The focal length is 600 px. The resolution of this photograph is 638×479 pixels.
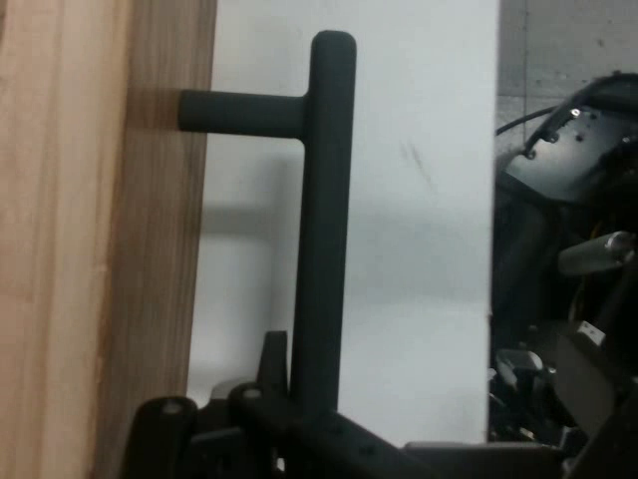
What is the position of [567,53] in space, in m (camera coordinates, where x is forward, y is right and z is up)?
(1.404, 0.572, 0.428)

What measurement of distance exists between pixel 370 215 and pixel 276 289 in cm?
5.6

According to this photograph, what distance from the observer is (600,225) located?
1.019 metres

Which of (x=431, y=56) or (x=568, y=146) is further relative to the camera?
(x=568, y=146)

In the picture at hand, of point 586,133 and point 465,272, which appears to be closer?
point 465,272

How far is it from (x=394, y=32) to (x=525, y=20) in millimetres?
1272

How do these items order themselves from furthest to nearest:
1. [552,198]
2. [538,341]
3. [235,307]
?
[552,198], [538,341], [235,307]

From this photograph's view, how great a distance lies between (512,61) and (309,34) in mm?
1239

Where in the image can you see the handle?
[321,230]

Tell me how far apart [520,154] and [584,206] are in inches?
5.39

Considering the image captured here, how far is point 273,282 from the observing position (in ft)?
0.880

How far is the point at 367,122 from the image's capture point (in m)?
0.280

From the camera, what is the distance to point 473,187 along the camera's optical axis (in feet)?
0.965

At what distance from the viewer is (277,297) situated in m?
0.268

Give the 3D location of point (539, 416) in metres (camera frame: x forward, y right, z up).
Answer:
(0.792, 0.286, -0.232)

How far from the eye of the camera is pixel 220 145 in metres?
0.273

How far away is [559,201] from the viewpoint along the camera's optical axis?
3.373 ft

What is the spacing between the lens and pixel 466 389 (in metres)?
0.291
